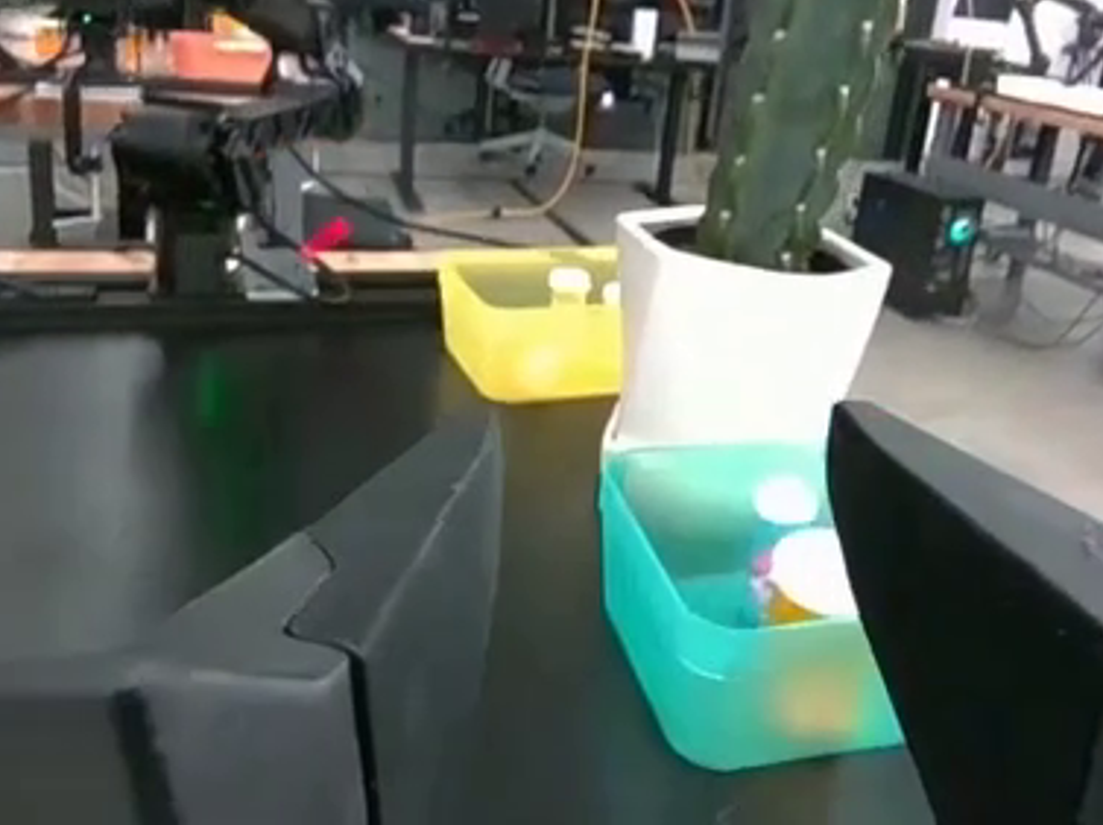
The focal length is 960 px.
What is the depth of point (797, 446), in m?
0.432
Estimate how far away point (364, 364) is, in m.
0.622
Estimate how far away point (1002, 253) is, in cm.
352.4
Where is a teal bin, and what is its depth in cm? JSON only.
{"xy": [765, 691], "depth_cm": 31.4}
